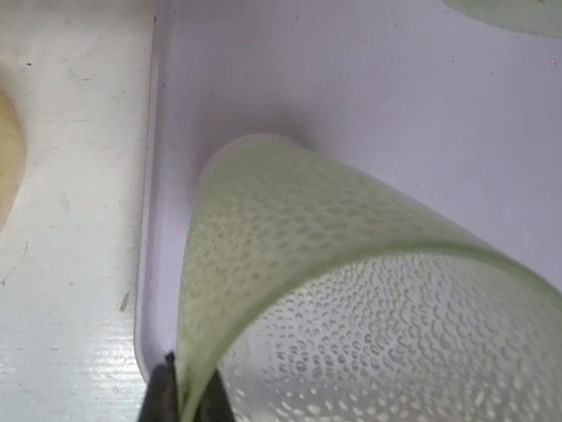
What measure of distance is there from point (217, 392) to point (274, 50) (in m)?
0.129

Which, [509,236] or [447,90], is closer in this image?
[447,90]

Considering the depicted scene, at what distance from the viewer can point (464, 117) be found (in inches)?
8.26

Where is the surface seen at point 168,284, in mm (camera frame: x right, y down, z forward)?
(-48, 28, 202)

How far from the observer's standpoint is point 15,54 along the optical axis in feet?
0.537

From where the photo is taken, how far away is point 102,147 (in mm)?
182

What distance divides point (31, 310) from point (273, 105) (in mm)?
129

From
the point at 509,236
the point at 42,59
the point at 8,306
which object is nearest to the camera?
the point at 42,59

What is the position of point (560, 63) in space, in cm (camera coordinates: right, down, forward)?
(11.0, -5.8, 21.3)

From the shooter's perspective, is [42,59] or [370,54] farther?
[370,54]

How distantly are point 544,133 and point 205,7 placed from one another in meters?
0.148

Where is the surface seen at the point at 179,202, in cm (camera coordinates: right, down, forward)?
(-4.2, -0.3, 19.2)

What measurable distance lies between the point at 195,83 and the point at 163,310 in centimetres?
9.0

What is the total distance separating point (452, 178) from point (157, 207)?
0.123 meters

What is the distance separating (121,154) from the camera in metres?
0.184

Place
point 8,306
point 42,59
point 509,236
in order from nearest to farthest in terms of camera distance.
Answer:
point 42,59
point 8,306
point 509,236

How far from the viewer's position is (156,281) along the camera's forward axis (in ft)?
0.657

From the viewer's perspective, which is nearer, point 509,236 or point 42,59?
point 42,59

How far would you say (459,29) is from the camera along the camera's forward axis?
199 mm

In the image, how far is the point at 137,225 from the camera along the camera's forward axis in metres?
0.194

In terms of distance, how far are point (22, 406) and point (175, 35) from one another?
6.44 inches

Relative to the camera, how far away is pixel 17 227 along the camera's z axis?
183mm

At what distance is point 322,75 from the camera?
19.1 centimetres
